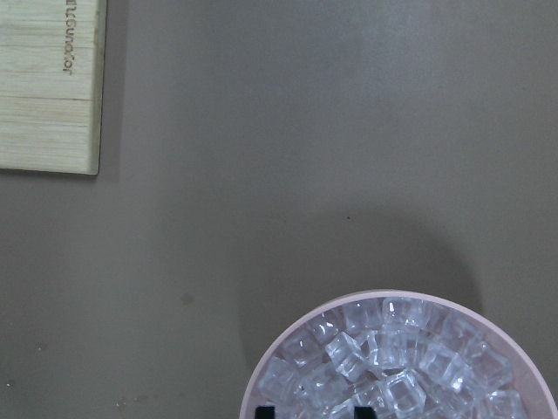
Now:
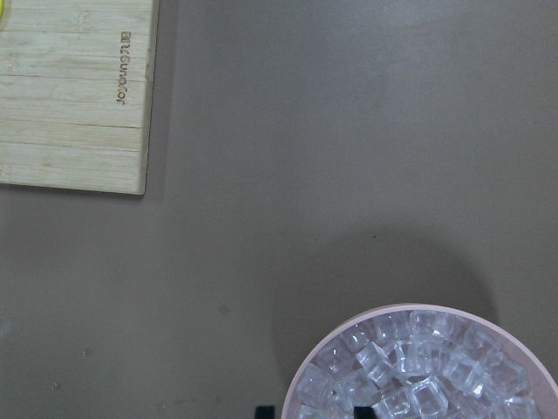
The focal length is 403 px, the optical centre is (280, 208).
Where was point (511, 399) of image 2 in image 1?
[494, 393]
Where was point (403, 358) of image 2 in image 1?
[376, 349]
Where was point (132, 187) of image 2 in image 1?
[82, 166]
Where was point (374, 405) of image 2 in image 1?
[346, 401]
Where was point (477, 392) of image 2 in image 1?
[456, 386]
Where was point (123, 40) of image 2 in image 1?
[68, 2]
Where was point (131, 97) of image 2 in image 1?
[78, 66]
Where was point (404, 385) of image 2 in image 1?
[379, 378]
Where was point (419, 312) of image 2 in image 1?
[393, 300]
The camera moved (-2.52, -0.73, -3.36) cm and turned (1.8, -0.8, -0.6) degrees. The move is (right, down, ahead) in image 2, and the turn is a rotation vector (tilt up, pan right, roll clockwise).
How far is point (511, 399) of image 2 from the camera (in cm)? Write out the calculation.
Match in image 1: (494, 393)
Lens distortion: small
Without the rotation = (494, 393) rotated by (-1.8, 0.8, 0.6) degrees = (503, 412)
Parallax in y = 412 − 399 = 13 px
Pixels from centre = 412 − 208 = 204 px
Depth = (focal length × move down − pixels from centre × move ahead) ÷ parallax = (403 × (-0.73) − 204 × (-3.36)) ÷ 13 = (-294.19 − (-685.44)) ÷ 13 = 391.25 ÷ 13 = 30.1 cm
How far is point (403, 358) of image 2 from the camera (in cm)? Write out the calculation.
Match in image 1: (376, 349)
Lens distortion: small
Without the rotation = (376, 349) rotated by (-1.8, 0.8, 0.6) degrees = (382, 365)
Parallax in x = 382 − 403 = -21 px
Pixels from centre = 382 − 280 = 102 px
Depth = (focal length × move right − pixels from centre × move ahead) ÷ parallax = (403 × (-2.52) − 102 × (-3.36)) ÷ (-21) = (-1015.56 − (-342.72)) ÷ (-21) = -672.84 ÷ (-21) = 32.0 cm
